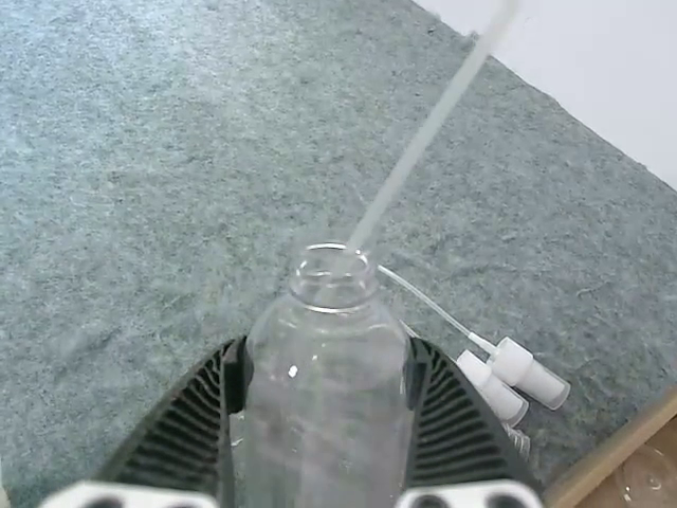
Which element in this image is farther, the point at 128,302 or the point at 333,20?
the point at 333,20

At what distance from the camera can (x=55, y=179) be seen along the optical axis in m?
0.289

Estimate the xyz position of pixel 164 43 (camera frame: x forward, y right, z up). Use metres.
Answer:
(0.373, -0.143, 0.164)

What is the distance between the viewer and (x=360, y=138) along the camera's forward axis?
34.6 centimetres

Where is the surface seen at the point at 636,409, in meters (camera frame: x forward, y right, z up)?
(0.260, 0.156, -0.084)

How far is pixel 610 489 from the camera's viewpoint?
0.235 m

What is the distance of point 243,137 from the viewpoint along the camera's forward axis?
1.084 feet

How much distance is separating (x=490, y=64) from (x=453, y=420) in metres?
0.407

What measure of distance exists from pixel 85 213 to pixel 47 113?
91 mm

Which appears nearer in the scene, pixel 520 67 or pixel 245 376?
pixel 245 376

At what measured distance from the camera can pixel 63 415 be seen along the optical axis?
219mm

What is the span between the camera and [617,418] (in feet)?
0.840

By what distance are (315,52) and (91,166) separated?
0.654 ft

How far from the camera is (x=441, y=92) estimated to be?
391 millimetres

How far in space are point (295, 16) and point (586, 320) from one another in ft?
1.113

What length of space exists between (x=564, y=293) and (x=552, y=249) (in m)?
0.034

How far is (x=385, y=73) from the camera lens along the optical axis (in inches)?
15.49

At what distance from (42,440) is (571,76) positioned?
17.85 inches

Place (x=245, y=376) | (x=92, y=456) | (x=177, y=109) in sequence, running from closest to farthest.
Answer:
(x=245, y=376), (x=92, y=456), (x=177, y=109)

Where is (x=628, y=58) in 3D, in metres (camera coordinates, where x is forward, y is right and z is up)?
(0.378, 0.222, 0.155)

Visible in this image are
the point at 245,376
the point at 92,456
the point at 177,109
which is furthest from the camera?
the point at 177,109

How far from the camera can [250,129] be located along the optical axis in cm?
33.5

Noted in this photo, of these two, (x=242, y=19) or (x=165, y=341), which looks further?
(x=242, y=19)
